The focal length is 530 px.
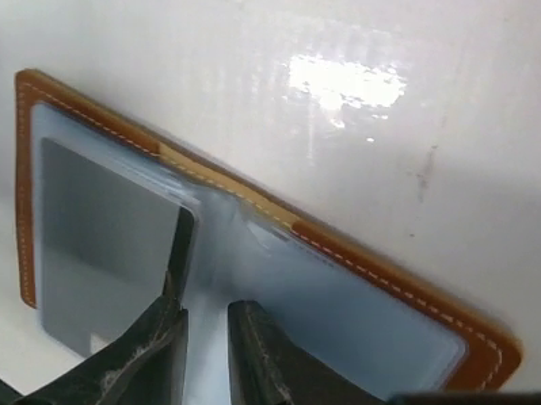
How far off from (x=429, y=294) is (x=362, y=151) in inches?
1.40

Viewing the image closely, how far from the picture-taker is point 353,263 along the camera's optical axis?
12.8cm

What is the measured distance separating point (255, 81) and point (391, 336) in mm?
68

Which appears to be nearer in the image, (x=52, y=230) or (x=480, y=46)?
(x=480, y=46)

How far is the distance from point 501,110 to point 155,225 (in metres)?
0.090

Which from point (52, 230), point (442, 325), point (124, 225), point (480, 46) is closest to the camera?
point (480, 46)

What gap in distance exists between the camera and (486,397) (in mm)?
34

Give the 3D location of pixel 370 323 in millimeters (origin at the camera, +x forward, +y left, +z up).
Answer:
(130, -24, -29)

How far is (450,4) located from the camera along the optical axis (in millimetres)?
101

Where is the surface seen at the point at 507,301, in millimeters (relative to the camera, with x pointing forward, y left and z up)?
(117, -50, -21)

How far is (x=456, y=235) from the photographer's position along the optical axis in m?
0.117

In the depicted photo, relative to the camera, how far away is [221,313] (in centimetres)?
15.2

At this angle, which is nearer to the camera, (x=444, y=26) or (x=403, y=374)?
(x=444, y=26)

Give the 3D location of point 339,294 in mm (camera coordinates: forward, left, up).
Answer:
(131, -17, -23)

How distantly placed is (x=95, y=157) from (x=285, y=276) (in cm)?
6.3

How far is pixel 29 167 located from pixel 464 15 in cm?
14.1

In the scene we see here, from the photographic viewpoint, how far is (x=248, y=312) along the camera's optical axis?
0.406 feet

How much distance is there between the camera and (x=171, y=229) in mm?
145

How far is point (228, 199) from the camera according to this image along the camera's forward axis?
13.6 cm

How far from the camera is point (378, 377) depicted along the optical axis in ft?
0.444

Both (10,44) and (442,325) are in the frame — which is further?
(10,44)

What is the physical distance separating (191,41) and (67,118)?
0.158 ft

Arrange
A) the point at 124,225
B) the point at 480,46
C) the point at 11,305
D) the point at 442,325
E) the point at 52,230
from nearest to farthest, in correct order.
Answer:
the point at 480,46, the point at 442,325, the point at 124,225, the point at 52,230, the point at 11,305
